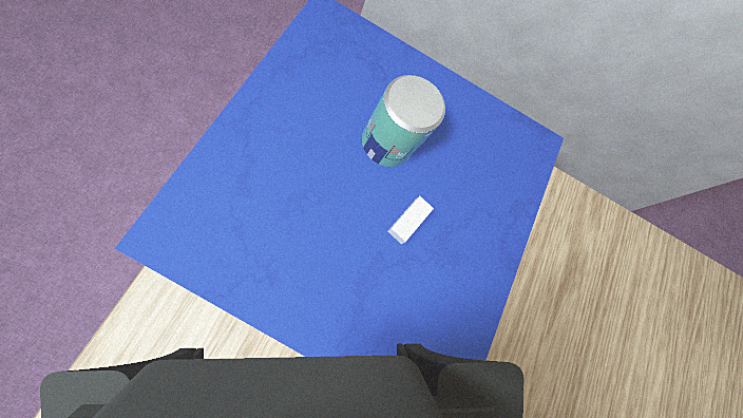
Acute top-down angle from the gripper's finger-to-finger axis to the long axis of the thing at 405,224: 47°
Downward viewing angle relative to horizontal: 67°
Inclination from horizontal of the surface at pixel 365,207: 0°
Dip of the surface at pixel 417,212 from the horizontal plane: 0°
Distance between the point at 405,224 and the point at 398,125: 13.1 cm
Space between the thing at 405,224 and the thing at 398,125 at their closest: 5.1 cm
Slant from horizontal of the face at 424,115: 0°
